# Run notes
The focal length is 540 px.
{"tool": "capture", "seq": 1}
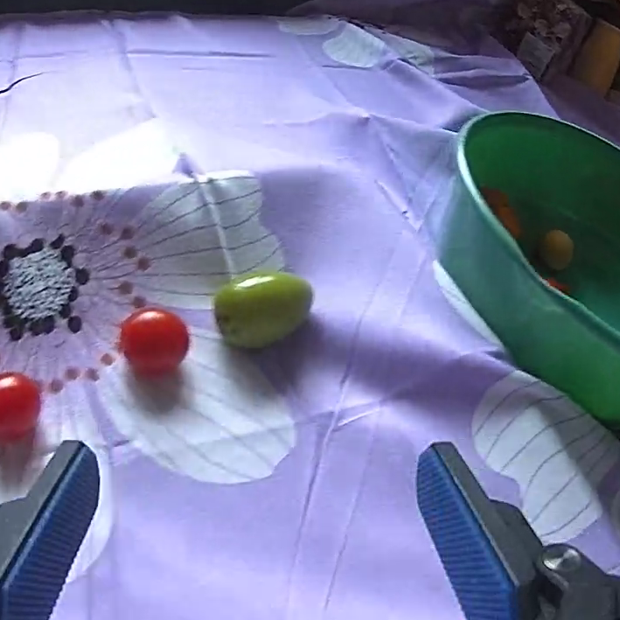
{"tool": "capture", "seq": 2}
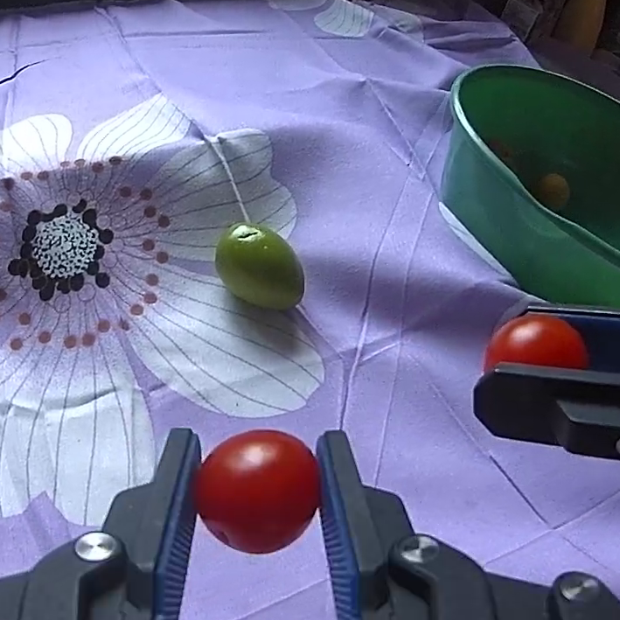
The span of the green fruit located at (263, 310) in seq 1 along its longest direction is 4.3 centimeters.
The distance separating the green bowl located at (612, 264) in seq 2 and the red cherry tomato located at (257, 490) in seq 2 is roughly 17.6 centimeters.
